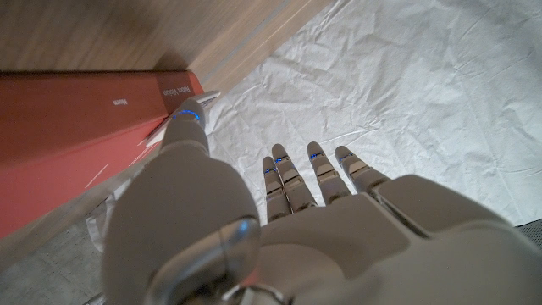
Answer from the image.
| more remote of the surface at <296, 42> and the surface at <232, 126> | The surface at <232, 126>. |
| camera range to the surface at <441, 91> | 0.497 m. |
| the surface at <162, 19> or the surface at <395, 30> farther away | The surface at <395, 30>. |
